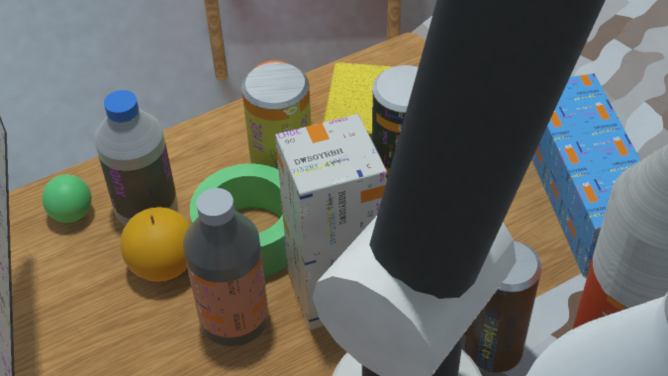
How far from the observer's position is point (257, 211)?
104.5cm

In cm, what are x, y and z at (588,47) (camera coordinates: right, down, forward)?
(30.3, -16.8, 120.4)

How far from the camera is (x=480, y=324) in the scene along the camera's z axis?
865 millimetres

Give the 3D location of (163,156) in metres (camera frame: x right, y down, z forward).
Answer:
(-0.165, -0.030, 0.986)

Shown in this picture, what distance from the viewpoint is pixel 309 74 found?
1.181 m

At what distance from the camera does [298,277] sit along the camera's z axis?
929mm

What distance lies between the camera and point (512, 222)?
1028mm

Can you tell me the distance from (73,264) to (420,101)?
0.555m

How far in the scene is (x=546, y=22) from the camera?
469 mm

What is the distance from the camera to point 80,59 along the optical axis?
2.304 m

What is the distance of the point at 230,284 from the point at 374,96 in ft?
0.801

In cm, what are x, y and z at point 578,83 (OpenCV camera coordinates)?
(25.6, -10.9, 105.6)

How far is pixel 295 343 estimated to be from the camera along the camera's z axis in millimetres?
938

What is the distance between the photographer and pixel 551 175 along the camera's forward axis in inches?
40.42
